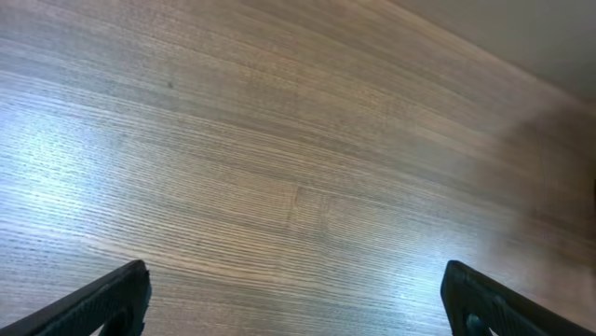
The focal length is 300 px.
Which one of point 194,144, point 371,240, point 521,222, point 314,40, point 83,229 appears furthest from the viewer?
point 521,222

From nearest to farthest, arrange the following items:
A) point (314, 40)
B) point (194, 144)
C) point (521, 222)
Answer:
1. point (194, 144)
2. point (314, 40)
3. point (521, 222)

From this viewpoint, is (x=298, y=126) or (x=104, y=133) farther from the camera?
(x=298, y=126)

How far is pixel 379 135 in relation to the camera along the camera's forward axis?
0.350 m

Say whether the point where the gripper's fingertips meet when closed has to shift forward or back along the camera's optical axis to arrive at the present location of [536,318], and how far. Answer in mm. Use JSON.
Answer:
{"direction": "back", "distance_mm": 35}

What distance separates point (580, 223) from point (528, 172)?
11.5 cm

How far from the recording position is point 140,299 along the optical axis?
0.090 metres

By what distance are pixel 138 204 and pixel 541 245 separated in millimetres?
488

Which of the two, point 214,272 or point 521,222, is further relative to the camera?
point 521,222

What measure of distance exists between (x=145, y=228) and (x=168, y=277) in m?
0.045

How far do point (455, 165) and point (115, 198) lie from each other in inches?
14.74

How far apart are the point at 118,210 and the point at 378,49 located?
33.6 centimetres

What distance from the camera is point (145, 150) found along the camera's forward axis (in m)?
0.266

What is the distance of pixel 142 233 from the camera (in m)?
0.251

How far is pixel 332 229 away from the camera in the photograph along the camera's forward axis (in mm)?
307

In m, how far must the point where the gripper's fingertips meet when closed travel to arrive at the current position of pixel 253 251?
0.191

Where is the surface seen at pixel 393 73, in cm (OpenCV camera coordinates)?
(11.9, -11.9, 37.8)

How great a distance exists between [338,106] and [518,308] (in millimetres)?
293

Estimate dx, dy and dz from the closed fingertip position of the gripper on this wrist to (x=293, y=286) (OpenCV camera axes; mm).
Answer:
(-4, 76, 187)

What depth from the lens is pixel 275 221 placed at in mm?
290

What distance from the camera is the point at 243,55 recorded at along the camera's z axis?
0.316 metres

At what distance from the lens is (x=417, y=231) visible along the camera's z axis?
340mm

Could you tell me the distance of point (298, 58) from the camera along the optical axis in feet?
1.106

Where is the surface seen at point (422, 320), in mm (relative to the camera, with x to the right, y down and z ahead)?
(131, 161, 318)

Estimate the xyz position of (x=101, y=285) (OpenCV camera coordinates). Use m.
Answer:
(-0.049, 0.029, 0.075)

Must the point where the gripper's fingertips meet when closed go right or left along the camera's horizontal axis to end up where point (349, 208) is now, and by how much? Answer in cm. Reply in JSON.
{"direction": "right", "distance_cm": 5.5}

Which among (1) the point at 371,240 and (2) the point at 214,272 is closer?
(2) the point at 214,272
